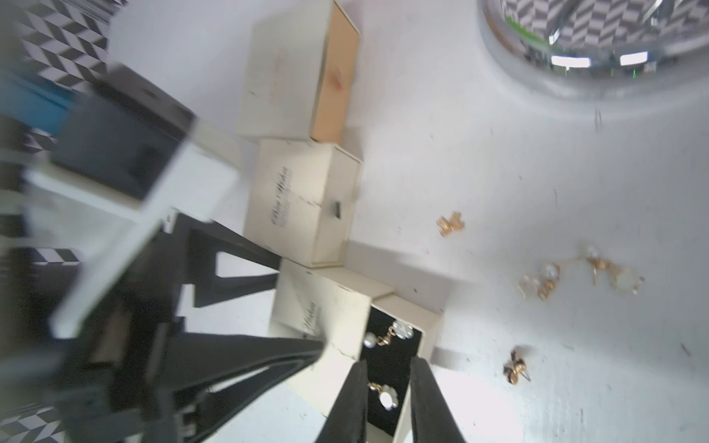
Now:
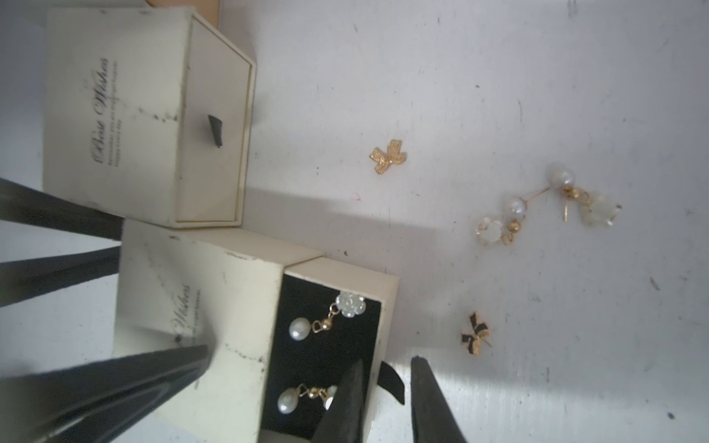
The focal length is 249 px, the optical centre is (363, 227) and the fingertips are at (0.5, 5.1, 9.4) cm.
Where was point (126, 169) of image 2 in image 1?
[289, 230]
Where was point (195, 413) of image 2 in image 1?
[308, 387]
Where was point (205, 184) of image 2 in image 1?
[327, 239]
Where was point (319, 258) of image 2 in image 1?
[391, 295]
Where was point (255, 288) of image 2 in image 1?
[353, 310]
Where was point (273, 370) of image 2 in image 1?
[357, 366]
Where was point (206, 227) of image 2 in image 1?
[325, 267]
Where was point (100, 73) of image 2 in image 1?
[282, 175]
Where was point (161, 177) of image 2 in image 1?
[307, 237]
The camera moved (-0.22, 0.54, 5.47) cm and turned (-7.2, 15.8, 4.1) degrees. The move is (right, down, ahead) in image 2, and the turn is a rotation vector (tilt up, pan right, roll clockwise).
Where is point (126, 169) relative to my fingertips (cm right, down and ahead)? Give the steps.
In image 1: (289, 230)
Lens distortion: small
With the camera's turn undone = (289, 230) rotated by (7.2, -15.8, -4.1) degrees = (204, 205)
Disparity in x = 204 - 126 = 78 px
Pixels from centre = 204 - 363 = -159 px
Depth = (focal length * move right - pixels from centre * move ahead) / disparity = (249 * (-0.22) - (-159) * 5.47) / 78 = (-54.78 - (-869.73)) / 78 = 814.95 / 78 = 10.4 cm
Right of the camera ≈ -10.0 cm
Down from the camera ≈ -2.3 cm
From the fingertips = (right, down, depth) - fingertips = (-10.0, -2.3, 10.4) - (0.5, 5.1, 9.4) = (-10.5, -7.4, 1.0) cm
Would the fingertips close on that exact spot? no
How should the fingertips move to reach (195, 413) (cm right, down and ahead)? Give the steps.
In image 1: (308, 387)
Lens distortion: small
With the camera's turn undone = (308, 387) rotated by (7.2, -15.8, -4.1) degrees = (248, 364)
Disparity in x = 248 - 195 = 53 px
Pixels from centre = 248 - 363 = -115 px
Depth = (focal length * move right - pixels from centre * move ahead) / disparity = (249 * (-0.22) - (-115) * 5.47) / 53 = (-54.78 - (-629.05)) / 53 = 574.27 / 53 = 10.8 cm
Right of the camera ≈ -7.4 cm
Down from the camera ≈ 7.6 cm
From the fingertips = (right, down, depth) - fingertips = (-7.4, 7.6, 10.8) - (0.5, 5.1, 9.4) = (-7.9, 2.5, 1.4) cm
Would the fingertips close on that exact spot? no
